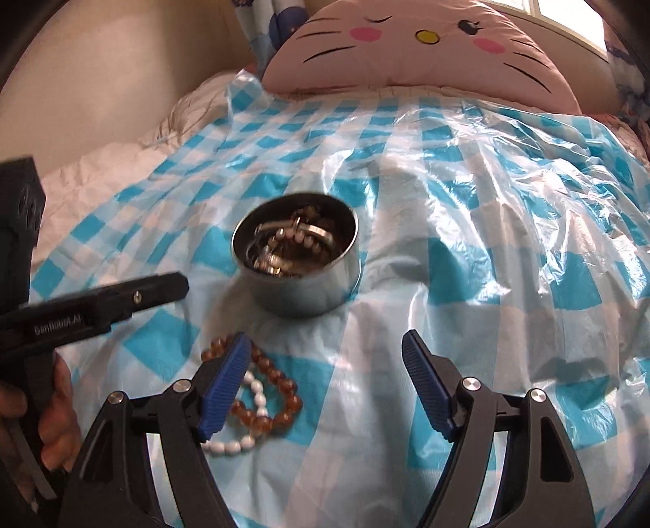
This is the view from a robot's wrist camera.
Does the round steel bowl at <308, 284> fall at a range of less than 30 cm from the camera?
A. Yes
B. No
A
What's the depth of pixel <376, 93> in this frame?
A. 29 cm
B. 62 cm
B
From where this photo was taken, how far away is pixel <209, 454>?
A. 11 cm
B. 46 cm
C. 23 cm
A
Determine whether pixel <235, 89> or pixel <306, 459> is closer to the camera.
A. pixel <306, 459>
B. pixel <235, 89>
A
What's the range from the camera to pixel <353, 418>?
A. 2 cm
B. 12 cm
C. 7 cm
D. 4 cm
B
